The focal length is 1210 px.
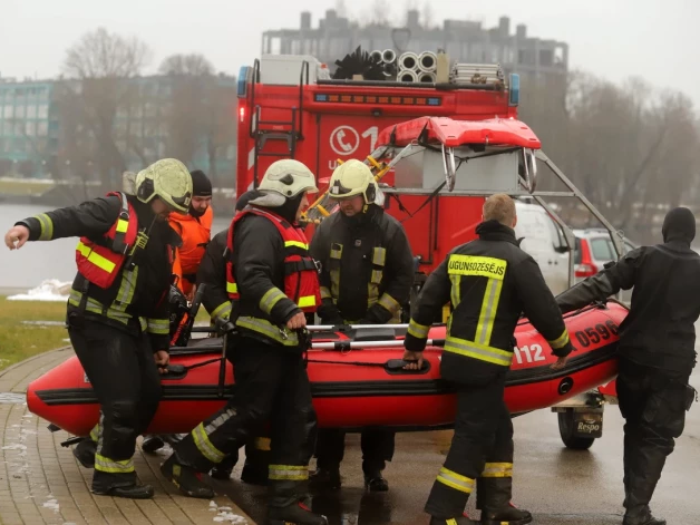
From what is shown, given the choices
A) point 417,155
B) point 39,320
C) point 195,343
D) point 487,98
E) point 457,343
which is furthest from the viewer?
point 39,320

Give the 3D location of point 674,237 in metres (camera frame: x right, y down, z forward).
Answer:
(1.74, -0.13, 6.47)

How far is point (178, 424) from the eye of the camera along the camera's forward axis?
650 cm

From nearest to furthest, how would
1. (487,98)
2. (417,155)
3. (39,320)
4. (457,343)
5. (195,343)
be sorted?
(457,343) < (195,343) < (417,155) < (487,98) < (39,320)

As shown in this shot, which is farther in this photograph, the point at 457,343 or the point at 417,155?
the point at 417,155

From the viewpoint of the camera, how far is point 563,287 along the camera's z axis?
650 inches

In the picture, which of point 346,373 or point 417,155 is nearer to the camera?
point 346,373

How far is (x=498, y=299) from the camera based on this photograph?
19.5 feet

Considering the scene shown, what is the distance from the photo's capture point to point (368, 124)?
1074 centimetres

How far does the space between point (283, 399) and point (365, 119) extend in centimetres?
500

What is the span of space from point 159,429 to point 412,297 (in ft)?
9.47

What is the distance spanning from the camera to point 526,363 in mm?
6617

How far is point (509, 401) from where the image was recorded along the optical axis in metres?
6.63

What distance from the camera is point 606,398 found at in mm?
7756

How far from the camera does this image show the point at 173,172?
6161mm

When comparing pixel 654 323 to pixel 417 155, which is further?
pixel 417 155

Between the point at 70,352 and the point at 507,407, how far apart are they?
5.66 meters

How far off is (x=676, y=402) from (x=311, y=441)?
1.94m

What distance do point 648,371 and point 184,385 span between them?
8.09 feet

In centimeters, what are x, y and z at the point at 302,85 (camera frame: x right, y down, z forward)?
(-42, -156, 1063)

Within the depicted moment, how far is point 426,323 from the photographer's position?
20.2 ft

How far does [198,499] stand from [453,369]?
1440mm

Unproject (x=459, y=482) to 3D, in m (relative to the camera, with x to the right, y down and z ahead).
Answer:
(0.54, 1.07, 5.90)
